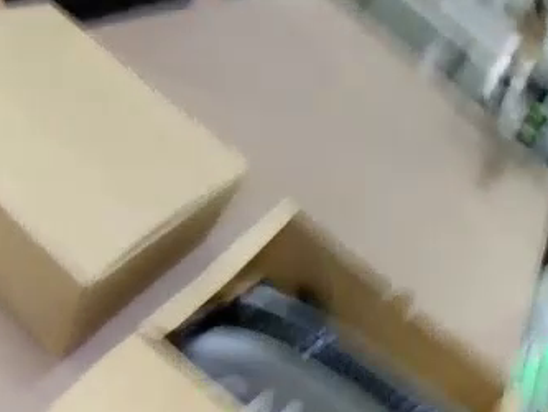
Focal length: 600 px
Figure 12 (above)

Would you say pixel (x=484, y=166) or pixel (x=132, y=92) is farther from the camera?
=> pixel (x=484, y=166)
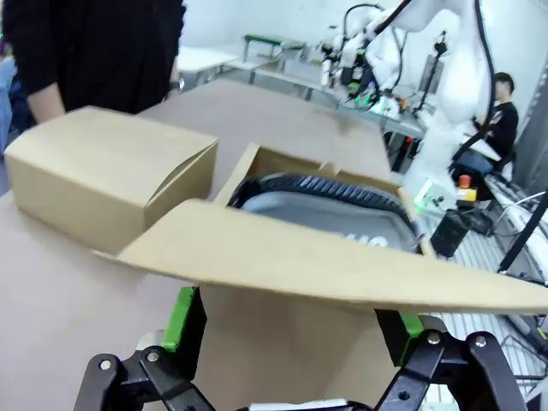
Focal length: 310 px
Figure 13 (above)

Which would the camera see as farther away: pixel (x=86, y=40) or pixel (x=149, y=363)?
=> pixel (x=86, y=40)
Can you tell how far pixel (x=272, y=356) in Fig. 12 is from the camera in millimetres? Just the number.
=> 336
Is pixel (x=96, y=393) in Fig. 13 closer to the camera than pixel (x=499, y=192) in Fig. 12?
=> Yep
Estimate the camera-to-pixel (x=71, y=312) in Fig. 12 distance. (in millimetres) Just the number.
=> 333
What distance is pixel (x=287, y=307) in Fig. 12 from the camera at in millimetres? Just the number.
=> 357
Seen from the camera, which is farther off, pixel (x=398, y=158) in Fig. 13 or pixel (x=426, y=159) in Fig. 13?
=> pixel (x=398, y=158) in Fig. 13
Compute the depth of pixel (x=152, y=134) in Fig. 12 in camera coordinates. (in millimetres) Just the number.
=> 425
